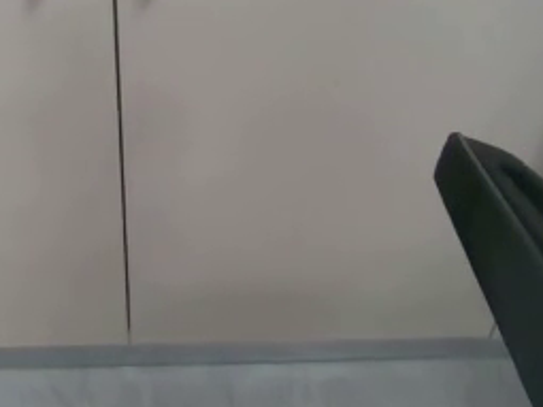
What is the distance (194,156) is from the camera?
59.3 centimetres

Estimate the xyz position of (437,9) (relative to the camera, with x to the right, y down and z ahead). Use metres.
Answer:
(0.116, -0.140, 0.537)

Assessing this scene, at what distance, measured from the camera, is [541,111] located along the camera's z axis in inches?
24.46

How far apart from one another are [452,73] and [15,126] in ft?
1.135

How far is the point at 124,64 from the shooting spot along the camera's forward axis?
1.711ft

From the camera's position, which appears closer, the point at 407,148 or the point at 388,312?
the point at 407,148

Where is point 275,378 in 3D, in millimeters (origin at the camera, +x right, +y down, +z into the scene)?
(1, 210, 865)

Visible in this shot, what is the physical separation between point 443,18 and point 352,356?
0.479m

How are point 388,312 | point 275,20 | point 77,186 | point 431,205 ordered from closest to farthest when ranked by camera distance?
1. point 275,20
2. point 77,186
3. point 431,205
4. point 388,312

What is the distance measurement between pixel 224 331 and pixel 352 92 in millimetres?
310

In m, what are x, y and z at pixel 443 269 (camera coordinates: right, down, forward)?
(0.164, 0.065, 0.738)

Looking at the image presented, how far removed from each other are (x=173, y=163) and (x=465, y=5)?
0.251 metres

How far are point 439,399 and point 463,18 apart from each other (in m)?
0.499

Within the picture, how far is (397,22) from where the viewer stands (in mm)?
540

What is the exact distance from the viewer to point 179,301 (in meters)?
0.716

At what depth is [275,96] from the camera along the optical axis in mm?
565

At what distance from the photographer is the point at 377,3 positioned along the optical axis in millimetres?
525

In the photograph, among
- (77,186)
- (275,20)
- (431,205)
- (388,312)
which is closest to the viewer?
(275,20)

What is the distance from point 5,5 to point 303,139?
0.262 meters

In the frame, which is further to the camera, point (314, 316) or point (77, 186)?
point (314, 316)

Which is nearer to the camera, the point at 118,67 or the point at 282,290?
the point at 118,67

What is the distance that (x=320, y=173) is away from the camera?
0.628 metres

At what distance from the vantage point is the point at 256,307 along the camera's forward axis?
2.430ft
